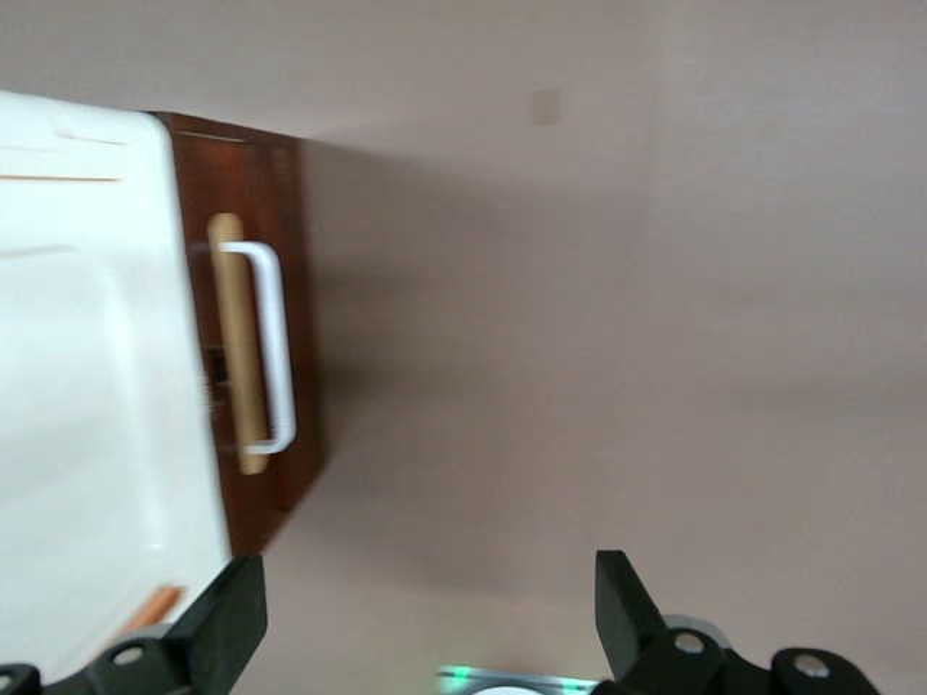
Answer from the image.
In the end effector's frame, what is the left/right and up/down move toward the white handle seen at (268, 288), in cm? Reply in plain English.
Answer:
The in-plane displacement from the gripper axis to the white handle seen at (268, 288) amounts to 13.4 cm left and 5.9 cm up.
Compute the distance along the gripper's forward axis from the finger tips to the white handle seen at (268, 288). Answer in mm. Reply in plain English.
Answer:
Along where the gripper points, the separation between its tips and the white handle seen at (268, 288) is 266 mm.
